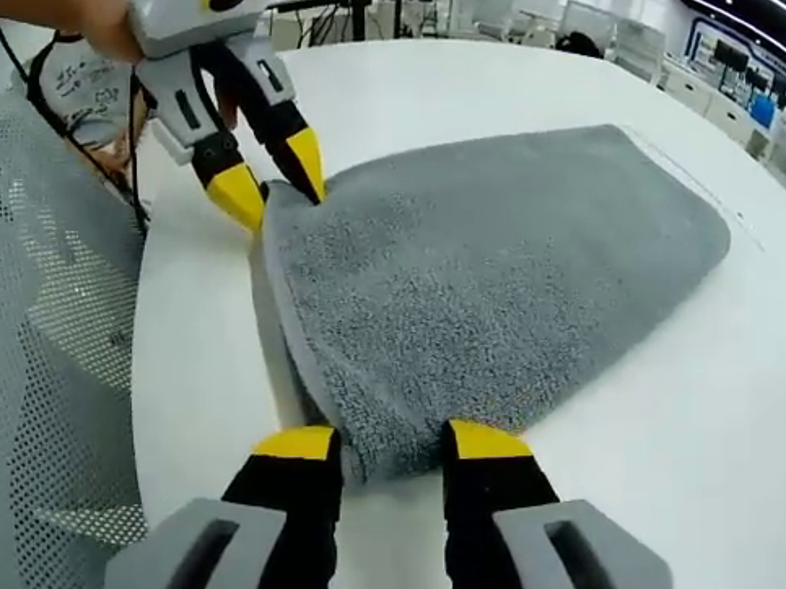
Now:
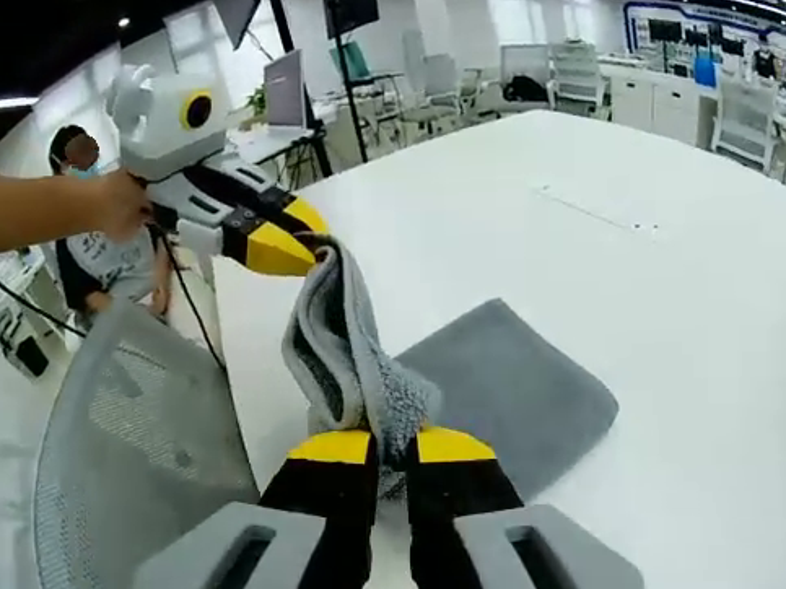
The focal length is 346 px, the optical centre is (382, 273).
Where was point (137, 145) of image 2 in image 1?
moved
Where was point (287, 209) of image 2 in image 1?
moved
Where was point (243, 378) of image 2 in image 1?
[167, 250]
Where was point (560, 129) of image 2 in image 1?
[637, 85]
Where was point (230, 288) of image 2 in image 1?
hidden
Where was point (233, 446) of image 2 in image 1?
[113, 383]
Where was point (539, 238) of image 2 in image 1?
hidden
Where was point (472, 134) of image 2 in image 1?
[541, 52]
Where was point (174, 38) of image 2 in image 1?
out of view
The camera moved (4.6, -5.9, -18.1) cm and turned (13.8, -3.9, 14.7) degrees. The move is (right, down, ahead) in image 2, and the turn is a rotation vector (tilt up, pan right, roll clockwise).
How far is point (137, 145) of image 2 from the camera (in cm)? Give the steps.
In image 1: it moved, so can't triangulate
Depth: about 16.7 cm
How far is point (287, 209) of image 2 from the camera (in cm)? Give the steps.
In image 1: it moved, so can't triangulate
Depth: about 23.0 cm
